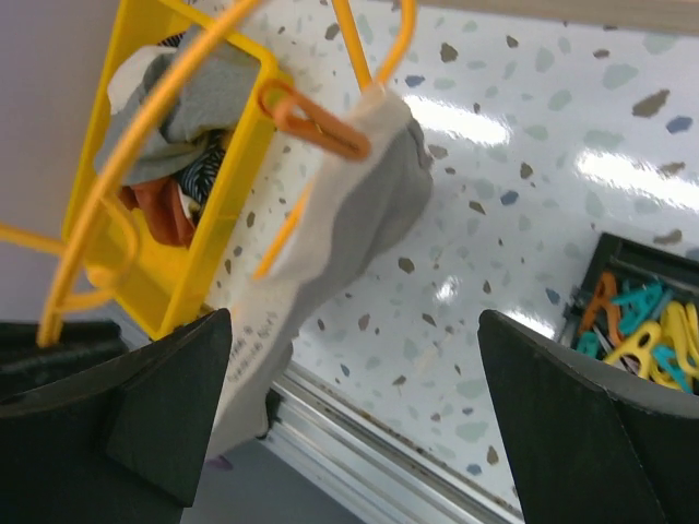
Prompt: If a flash went off at the camera, which object would its light reach first, the orange clip at pixel <323, 130> or the teal clip at pixel <663, 355>?
Response: The orange clip.

Prompt: If this photo were flipped left-to-right, would the teal clip at pixel <663, 355> be to the right or left of the orange clip at pixel <323, 130>?
Response: Left.

Prompt: Comparing closeness to the camera, which of these claims is a mistake: the teal clip at pixel <663, 355> is nearer or the orange clip at pixel <323, 130> is nearer?
Response: The teal clip is nearer.

Prompt: If a wipe transition reveals the image starting from the right edge, is the gripper revealed after or before the teal clip at pixel <663, 355>?
Response: After.

Prompt: To crop the orange clip at pixel <323, 130> out of the photo while keeping the teal clip at pixel <663, 355>, which edge should you trim from: bottom or top?
Response: Top.

